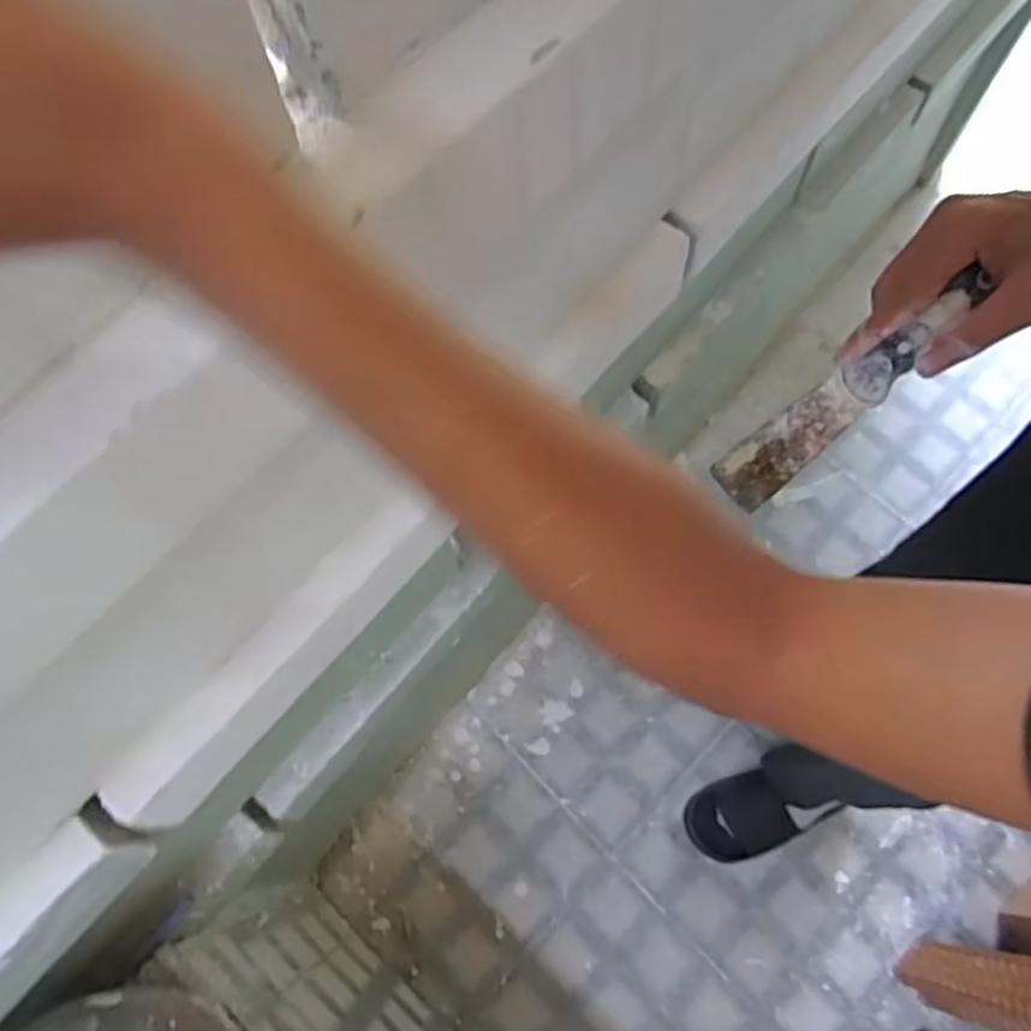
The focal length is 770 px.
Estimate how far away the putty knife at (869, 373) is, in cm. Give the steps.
Edge pixels: (725, 494), (992, 279)
Real span across the view ≈ 19.4 cm
Apparent span = √((992 − 725)² + (494 − 279)²) = 343 px
Distance from the camera = focal length × real span ÷ apparent span = 770 × 19.4 ÷ 343 = 43.6 cm
